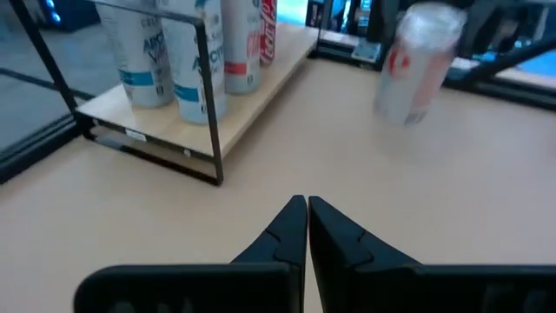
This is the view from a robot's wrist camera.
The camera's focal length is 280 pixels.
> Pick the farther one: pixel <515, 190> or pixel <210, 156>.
Pixel <515, 190>
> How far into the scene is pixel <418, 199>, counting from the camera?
336 mm
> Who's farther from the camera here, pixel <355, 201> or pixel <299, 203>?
Pixel <355, 201>
